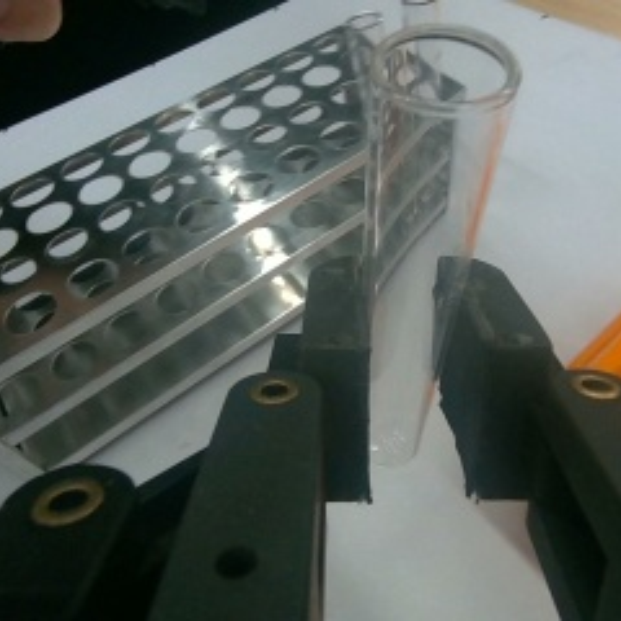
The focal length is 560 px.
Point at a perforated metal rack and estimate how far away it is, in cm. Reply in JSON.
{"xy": [81, 291], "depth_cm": 20.1}
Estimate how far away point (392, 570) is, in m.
0.20
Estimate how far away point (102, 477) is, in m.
0.06
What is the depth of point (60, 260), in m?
0.21
